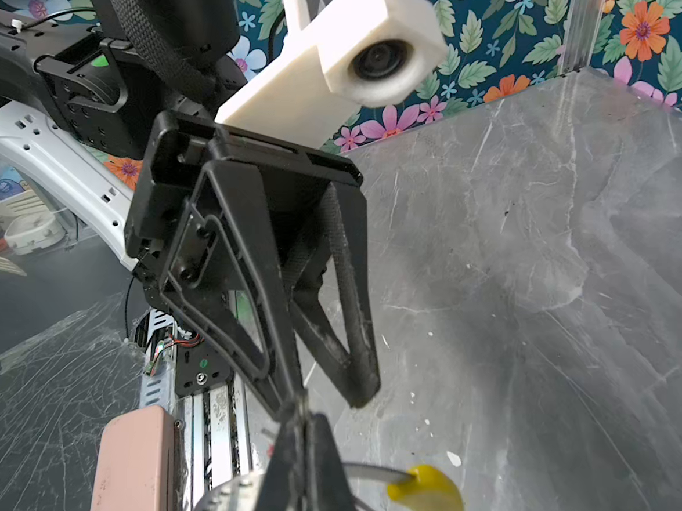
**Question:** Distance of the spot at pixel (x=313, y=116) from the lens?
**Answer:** I'd say 16 cm.

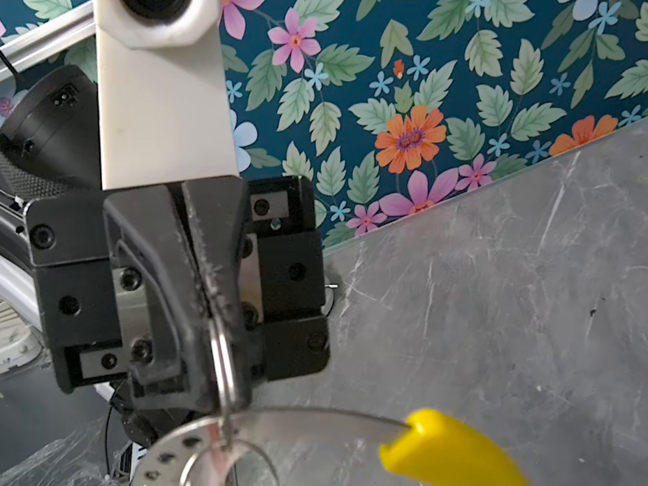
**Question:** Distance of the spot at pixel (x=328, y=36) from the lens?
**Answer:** I'd say 65 cm.

